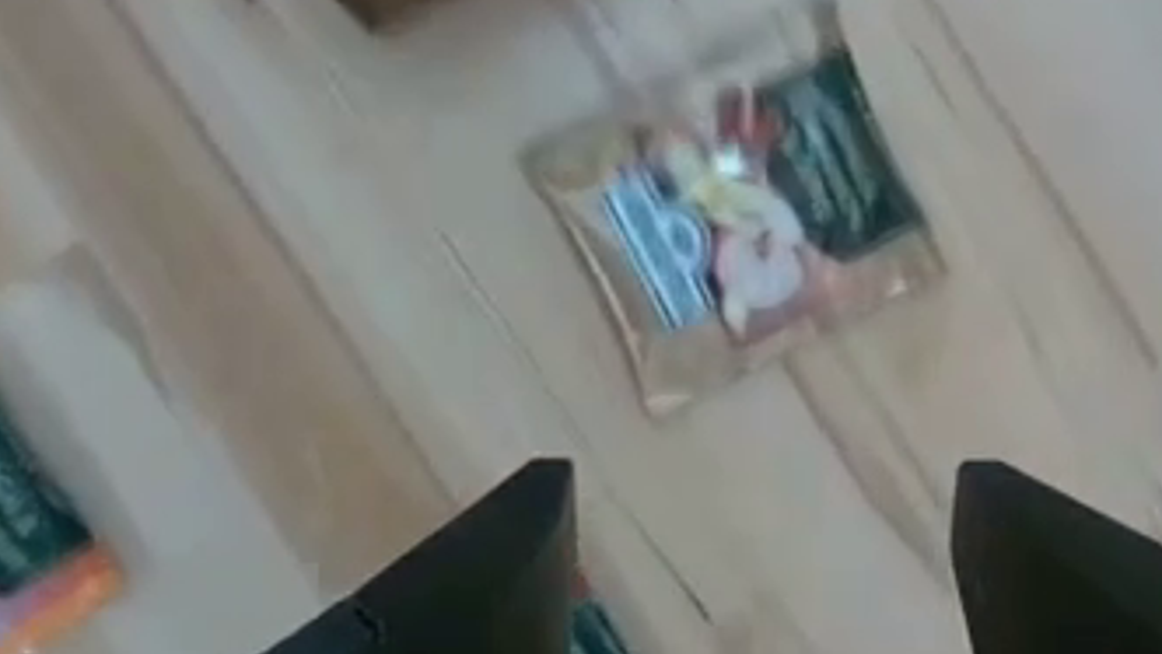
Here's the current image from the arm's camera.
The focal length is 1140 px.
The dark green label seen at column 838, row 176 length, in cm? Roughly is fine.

4 centimeters

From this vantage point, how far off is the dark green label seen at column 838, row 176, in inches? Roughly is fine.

10 inches

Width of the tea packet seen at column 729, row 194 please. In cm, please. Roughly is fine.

7 centimeters

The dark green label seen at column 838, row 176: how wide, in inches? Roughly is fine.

1 inch

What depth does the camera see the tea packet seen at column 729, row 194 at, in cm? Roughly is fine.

25 centimeters

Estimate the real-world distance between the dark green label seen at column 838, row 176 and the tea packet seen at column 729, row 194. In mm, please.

25 millimeters

